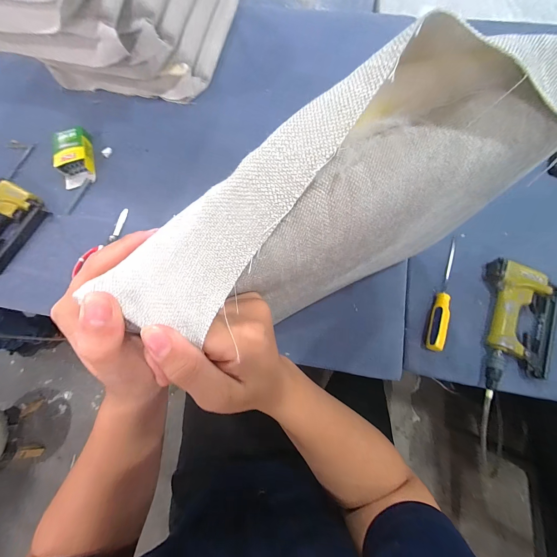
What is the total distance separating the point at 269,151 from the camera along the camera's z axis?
145 mm

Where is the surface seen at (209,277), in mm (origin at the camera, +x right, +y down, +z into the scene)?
(-40, -1, 155)

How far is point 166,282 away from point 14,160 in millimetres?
888

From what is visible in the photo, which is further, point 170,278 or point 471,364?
point 471,364

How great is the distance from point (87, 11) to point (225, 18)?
1.423 feet

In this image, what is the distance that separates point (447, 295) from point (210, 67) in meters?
0.831

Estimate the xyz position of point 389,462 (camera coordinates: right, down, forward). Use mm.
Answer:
(128, 213, 306)

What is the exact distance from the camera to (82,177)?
26.26 inches

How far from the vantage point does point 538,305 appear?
0.521 m

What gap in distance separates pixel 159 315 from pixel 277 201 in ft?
0.319

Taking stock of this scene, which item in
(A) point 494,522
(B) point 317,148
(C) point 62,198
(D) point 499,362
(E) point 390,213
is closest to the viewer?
(B) point 317,148

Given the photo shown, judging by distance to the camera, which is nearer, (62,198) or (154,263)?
(154,263)

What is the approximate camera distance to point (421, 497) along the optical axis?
0.944 ft

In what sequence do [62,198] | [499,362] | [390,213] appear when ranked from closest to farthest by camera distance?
[390,213] < [499,362] < [62,198]

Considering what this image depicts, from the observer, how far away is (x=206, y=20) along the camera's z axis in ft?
2.312

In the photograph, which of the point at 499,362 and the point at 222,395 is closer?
the point at 222,395

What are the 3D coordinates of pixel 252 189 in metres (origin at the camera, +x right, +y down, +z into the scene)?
(-0.014, -0.050, 0.147)

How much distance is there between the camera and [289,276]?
21.6 cm

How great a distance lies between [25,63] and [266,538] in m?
1.364

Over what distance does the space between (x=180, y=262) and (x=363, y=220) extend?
0.423 ft

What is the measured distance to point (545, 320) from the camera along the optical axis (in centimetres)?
51.3

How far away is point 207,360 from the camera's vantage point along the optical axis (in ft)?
0.538

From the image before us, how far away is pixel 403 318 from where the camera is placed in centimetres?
53.2
